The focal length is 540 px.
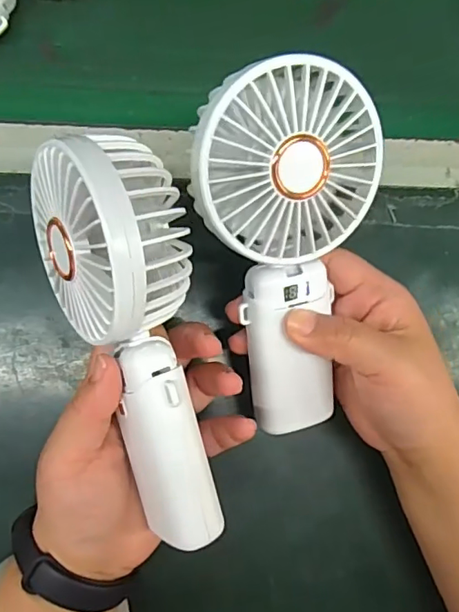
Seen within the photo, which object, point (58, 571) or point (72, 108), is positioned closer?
point (58, 571)

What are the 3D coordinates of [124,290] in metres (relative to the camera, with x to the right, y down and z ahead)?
(-0.040, -0.005, 0.202)

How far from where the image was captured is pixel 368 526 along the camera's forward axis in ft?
1.115

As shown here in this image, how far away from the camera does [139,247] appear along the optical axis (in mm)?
200

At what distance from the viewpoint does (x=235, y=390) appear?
26.0cm

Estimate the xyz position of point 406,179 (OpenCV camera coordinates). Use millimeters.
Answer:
(116, -82, 361)

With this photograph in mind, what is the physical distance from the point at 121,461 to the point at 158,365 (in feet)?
0.184

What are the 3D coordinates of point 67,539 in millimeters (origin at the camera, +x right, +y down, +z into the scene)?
(-75, 107, 239)

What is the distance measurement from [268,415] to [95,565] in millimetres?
113

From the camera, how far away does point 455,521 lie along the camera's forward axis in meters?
0.285

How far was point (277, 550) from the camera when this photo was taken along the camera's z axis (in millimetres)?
327

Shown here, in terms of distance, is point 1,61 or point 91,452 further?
point 1,61

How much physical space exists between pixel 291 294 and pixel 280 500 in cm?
13.8

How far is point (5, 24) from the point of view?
307 mm

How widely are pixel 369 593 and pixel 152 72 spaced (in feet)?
1.173

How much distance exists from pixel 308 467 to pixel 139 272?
0.625ft

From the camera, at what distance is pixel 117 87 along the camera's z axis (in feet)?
1.098

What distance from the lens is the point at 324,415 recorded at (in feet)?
0.984

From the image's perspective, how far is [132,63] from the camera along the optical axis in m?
0.339

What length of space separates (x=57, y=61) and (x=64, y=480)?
0.817 feet
